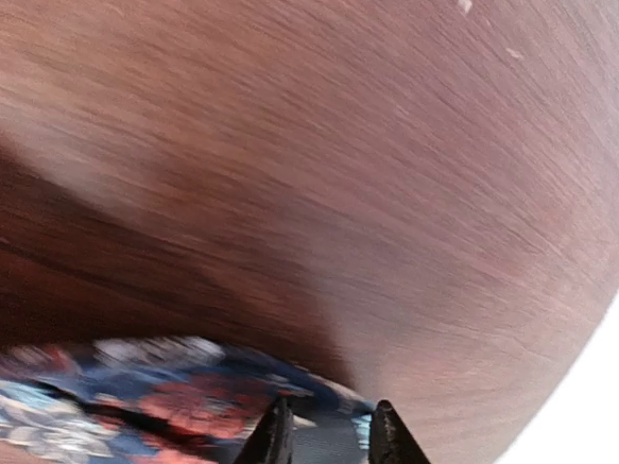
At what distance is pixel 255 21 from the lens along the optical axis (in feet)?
0.20

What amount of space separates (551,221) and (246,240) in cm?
11.7

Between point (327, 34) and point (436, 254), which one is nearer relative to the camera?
point (327, 34)

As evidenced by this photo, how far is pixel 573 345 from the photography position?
19.3cm

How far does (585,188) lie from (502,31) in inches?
3.44

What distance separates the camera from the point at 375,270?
0.10m

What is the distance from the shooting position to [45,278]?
6.4 cm

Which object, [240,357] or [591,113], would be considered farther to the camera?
[591,113]

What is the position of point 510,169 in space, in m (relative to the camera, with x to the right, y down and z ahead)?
(0.063, -0.019, 0.100)

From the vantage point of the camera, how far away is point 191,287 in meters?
0.08

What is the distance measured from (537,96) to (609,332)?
0.769 ft

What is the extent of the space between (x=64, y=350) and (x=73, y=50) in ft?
0.22

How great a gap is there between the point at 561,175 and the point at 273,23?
11.6 cm

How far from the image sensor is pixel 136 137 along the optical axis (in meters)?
0.06

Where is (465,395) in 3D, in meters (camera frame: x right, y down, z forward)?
(0.074, 0.079, 0.149)

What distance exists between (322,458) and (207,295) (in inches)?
2.76

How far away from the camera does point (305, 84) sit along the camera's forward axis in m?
0.07

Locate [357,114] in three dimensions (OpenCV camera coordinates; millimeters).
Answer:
(10, -26, 76)

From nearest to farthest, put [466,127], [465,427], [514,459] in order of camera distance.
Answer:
[466,127] < [465,427] < [514,459]

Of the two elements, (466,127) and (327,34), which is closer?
(327,34)

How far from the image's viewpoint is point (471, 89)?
0.08 metres

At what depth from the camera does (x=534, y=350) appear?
163 mm

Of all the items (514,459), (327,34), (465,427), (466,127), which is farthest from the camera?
(514,459)
